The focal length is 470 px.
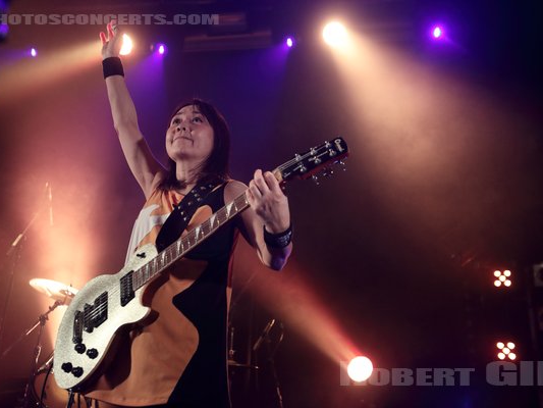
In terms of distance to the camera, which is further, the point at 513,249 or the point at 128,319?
the point at 513,249

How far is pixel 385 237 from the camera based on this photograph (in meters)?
6.86

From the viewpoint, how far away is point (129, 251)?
3167 millimetres

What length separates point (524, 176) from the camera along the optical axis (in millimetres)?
6576

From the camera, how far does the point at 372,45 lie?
6369mm

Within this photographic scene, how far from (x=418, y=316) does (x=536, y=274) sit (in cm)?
157

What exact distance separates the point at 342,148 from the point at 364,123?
13.6 ft

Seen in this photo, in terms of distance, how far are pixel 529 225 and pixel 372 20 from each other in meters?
3.50

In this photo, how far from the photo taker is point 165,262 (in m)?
2.65

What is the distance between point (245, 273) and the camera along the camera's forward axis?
6.58 metres

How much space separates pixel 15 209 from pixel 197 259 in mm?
4588

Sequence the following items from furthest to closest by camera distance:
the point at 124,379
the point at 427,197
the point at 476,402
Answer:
1. the point at 427,197
2. the point at 476,402
3. the point at 124,379

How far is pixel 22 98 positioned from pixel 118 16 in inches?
71.9

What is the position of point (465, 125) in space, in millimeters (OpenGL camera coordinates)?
(2657, 1070, -6572)

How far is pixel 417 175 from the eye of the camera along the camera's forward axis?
22.1 ft

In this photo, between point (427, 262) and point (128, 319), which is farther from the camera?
point (427, 262)

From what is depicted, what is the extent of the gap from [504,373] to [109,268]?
16.3 feet

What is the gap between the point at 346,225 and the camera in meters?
6.93

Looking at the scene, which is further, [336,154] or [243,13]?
[243,13]

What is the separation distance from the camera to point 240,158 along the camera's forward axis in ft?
21.8

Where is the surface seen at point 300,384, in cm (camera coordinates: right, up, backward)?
(38, -242, -638)

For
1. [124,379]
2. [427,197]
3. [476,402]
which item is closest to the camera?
[124,379]

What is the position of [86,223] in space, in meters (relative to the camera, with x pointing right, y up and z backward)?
(-2.50, -0.27, -6.34)
